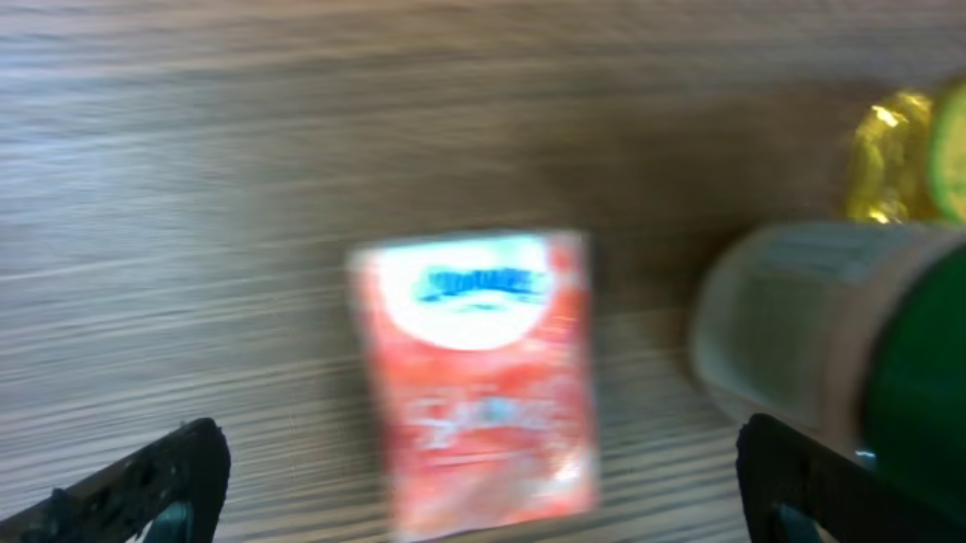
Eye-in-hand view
### Of the two ends of the x-interval covering the red printed packet seen at (x=471, y=300) and the green lid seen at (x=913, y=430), which, left or right, is set by the green lid?
right

### In top-left-origin pixel coordinates, would checking whether the y of the green lid is below the y of the red printed packet seen at (x=471, y=300) numerically return true?
no

### The green lid lands on which side, right or left, if the image is flipped top-to-bottom?
right

